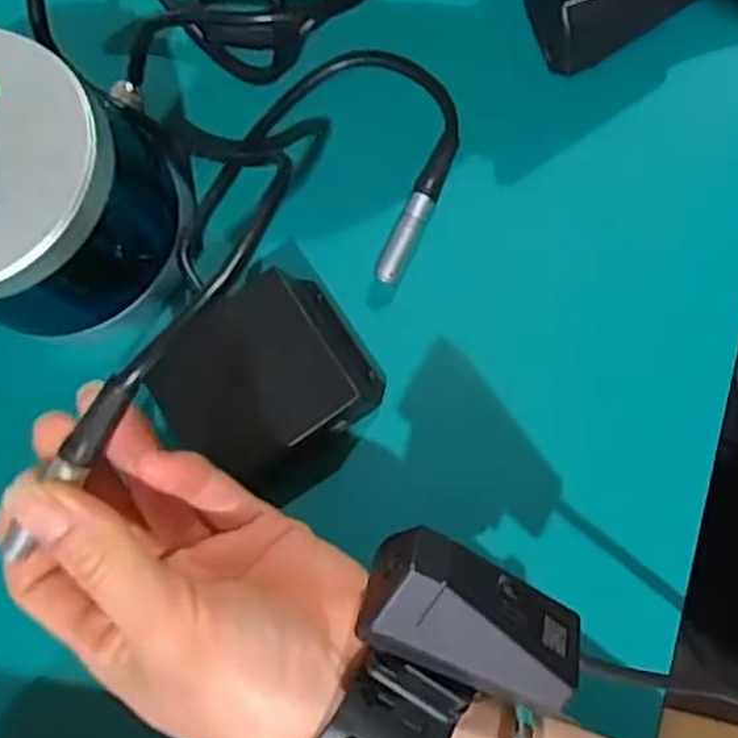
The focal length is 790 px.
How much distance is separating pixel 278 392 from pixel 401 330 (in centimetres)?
5.7

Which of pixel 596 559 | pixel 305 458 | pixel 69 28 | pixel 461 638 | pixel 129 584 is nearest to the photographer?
pixel 461 638

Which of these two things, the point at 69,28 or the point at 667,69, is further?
the point at 69,28

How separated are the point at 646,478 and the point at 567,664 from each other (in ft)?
0.364

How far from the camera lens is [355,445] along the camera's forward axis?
33.9 cm

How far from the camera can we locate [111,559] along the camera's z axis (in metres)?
0.248

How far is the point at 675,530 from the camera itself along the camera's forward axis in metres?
0.306

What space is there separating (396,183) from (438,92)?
0.151ft

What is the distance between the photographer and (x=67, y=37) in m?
0.421

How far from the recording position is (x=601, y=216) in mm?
344

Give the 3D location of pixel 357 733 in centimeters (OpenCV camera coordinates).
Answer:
(-0.2, 10.5, 22.7)

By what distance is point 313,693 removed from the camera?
9.21 inches

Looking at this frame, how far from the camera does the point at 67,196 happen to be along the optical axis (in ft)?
1.011

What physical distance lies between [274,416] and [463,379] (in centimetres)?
7.9

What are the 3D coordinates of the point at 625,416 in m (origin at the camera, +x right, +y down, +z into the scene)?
(0.111, 0.021, 0.323)

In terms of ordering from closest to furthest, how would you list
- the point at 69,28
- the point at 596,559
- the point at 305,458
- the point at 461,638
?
the point at 461,638 → the point at 596,559 → the point at 305,458 → the point at 69,28

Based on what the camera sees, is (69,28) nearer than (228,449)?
No

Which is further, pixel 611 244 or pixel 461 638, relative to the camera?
pixel 611 244

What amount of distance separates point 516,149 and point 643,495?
6.44 inches

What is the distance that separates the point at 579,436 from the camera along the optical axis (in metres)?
0.323

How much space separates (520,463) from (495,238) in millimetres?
100

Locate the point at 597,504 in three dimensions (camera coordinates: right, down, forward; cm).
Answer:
(9.6, 5.7, 31.3)

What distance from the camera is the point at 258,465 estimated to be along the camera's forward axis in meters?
0.332
